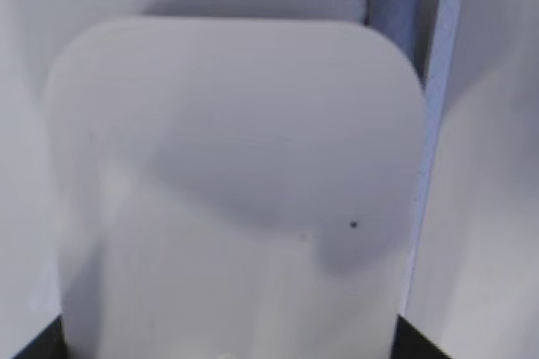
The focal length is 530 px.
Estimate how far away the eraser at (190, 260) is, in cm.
9.0
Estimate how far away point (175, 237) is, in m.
0.087
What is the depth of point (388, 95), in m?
0.083
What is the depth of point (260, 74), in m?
0.080
